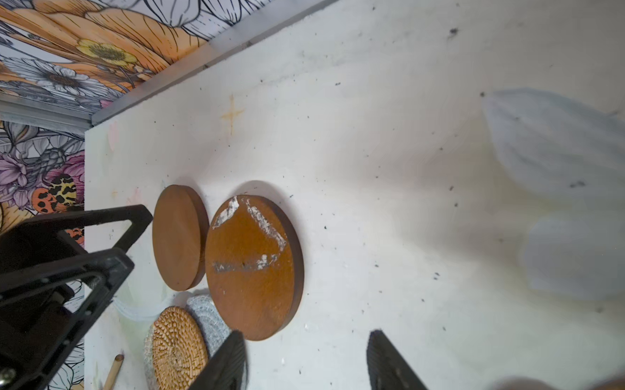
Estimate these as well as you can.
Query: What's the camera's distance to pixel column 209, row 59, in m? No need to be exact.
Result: 0.27 metres
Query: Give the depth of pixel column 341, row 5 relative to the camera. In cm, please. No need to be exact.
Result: 16 centimetres
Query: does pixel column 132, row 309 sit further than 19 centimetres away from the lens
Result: yes
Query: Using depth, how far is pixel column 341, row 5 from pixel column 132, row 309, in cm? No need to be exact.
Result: 45 centimetres
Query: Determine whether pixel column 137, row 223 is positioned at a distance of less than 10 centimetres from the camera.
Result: no
